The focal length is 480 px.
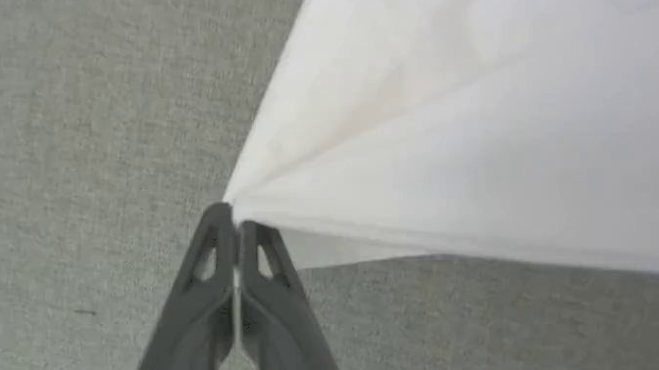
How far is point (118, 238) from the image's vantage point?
160mm

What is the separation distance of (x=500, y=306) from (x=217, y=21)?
129 millimetres

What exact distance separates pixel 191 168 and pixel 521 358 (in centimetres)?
11.6

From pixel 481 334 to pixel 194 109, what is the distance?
114 millimetres

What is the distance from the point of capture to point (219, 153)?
15.9cm

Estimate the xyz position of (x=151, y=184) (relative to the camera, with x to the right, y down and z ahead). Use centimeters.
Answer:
(-6.1, 0.0, 16.0)

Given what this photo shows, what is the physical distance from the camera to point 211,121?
0.524 feet

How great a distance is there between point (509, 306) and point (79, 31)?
0.568 feet

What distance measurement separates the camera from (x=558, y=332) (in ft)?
0.497

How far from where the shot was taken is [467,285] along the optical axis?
153mm

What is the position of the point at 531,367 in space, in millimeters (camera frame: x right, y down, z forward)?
(57, 53, 152)

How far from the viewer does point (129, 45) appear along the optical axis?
0.165 meters

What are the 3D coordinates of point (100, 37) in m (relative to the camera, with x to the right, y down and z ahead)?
(-0.085, -0.055, 0.166)

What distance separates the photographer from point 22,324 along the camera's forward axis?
0.164 meters

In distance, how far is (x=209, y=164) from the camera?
159 millimetres

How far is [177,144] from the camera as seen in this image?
16.0 centimetres
